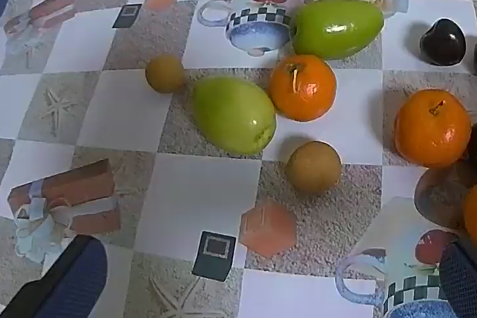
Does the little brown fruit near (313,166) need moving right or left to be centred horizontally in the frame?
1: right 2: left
2
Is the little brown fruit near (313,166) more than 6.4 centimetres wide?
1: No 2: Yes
1
